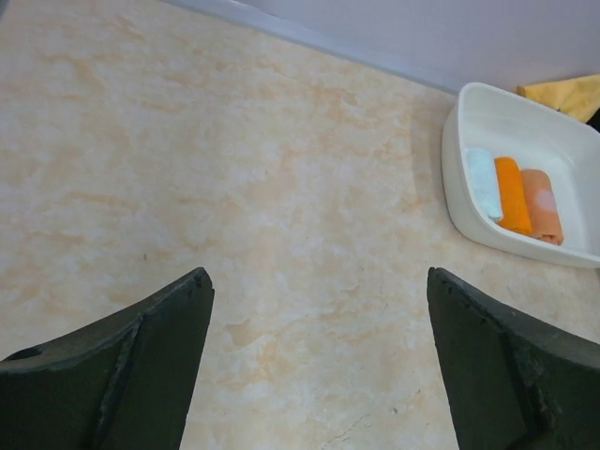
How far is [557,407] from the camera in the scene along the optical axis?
66mm

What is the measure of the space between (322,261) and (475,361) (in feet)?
1.361

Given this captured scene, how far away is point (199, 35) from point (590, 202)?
0.730m

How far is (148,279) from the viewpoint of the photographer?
0.439 metres

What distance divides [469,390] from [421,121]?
2.084 feet

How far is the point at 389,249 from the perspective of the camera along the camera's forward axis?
55.5 centimetres

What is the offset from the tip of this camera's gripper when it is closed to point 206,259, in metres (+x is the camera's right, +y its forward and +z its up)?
(-0.113, 0.319, -0.020)

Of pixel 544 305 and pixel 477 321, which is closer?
pixel 477 321

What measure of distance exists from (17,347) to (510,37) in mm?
803

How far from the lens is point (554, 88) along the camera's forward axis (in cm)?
73.3

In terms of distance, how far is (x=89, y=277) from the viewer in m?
0.421

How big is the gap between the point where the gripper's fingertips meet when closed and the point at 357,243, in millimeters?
400

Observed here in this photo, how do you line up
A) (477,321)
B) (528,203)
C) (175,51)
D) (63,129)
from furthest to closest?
(528,203) → (175,51) → (63,129) → (477,321)

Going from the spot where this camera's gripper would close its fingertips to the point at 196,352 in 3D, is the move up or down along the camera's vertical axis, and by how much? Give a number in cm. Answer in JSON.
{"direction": "down", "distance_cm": 2.2}

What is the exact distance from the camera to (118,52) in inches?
21.08

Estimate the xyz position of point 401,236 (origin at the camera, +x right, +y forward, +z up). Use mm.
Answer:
(145, 570, -17)

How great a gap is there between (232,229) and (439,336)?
382mm

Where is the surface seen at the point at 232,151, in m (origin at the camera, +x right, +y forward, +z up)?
(-0.087, 0.534, 0.096)

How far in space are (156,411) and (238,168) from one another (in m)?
0.445

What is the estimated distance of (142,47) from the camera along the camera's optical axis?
1.807ft

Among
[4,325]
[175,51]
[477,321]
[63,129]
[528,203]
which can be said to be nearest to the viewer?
[477,321]

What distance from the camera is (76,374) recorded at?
67 millimetres

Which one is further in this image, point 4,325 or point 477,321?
point 4,325

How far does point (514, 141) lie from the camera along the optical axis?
0.723 meters

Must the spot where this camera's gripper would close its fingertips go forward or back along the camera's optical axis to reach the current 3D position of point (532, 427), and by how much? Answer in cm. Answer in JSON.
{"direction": "back", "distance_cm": 7.5}

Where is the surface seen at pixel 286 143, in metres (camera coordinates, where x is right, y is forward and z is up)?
(-0.018, 0.566, 0.113)

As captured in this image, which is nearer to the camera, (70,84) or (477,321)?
(477,321)
